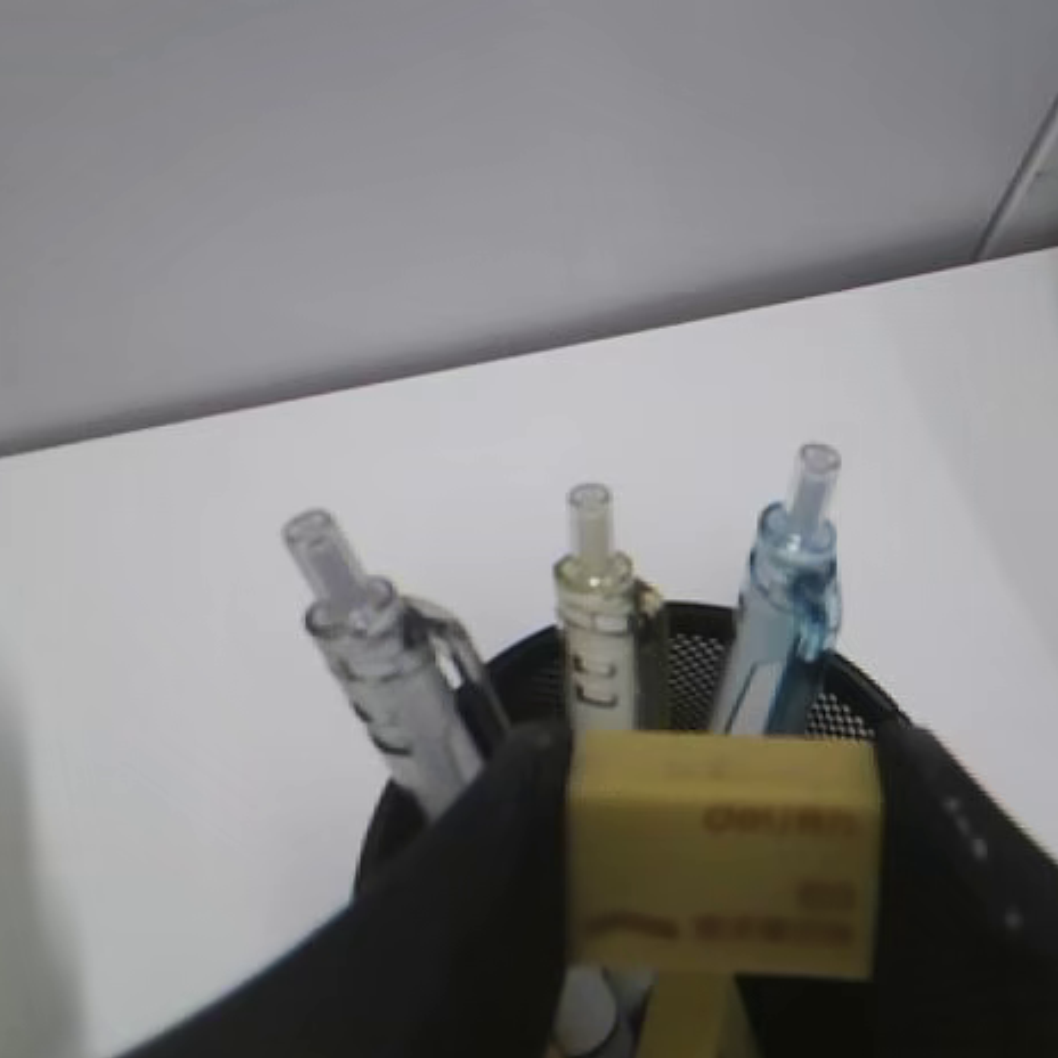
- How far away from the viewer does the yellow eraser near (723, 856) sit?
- 105 millimeters
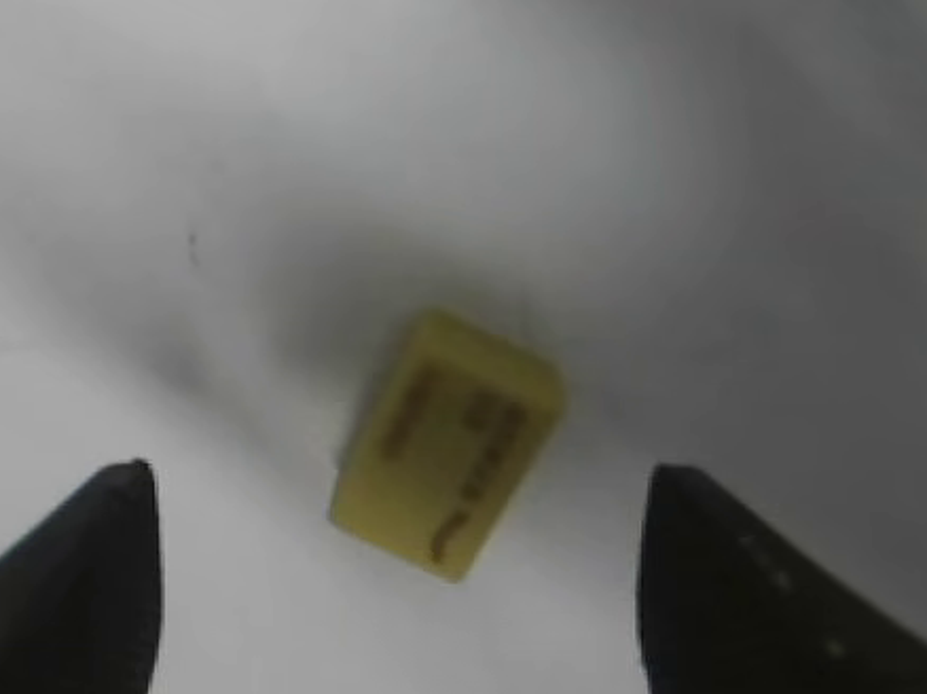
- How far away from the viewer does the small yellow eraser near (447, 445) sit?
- 143 millimeters
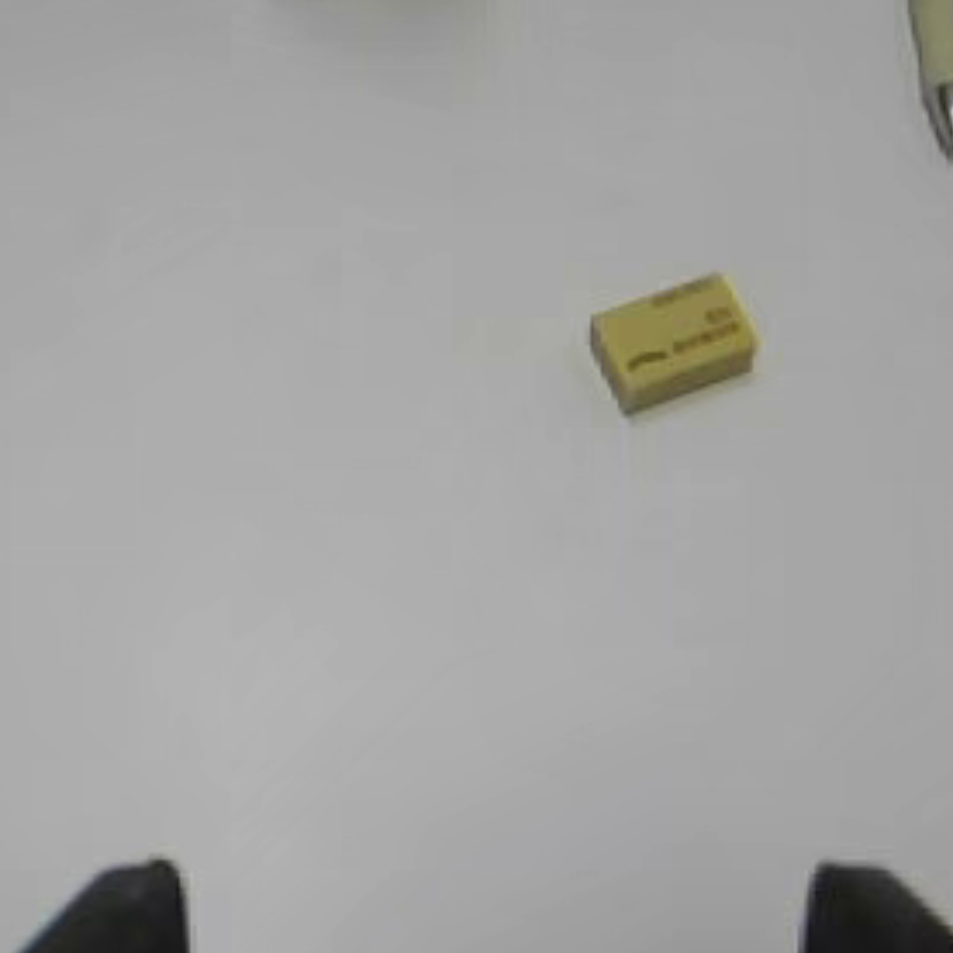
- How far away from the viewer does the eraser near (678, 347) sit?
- 370 millimeters
